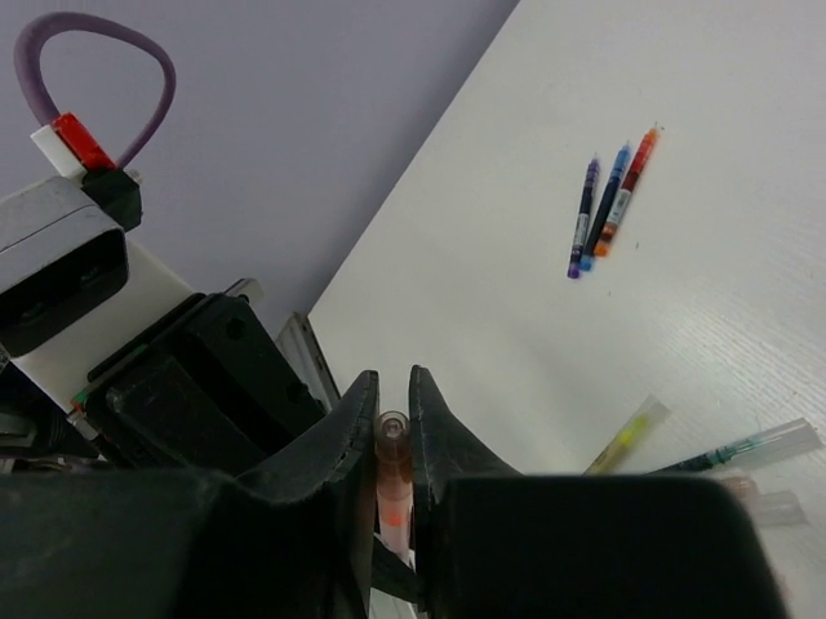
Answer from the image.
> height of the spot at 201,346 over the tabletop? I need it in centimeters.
29.1 centimetres
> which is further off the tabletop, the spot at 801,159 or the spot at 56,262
the spot at 56,262
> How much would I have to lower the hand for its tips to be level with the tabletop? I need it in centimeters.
25.4 centimetres
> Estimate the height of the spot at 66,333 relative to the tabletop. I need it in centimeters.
32.8 centimetres
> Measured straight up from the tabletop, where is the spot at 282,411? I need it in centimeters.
26.0 centimetres
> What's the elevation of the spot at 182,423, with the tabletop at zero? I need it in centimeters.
29.1 centimetres
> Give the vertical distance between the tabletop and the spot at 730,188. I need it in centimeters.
0.0 centimetres
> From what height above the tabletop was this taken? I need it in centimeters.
34.7 centimetres
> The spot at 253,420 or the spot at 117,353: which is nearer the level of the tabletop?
the spot at 253,420
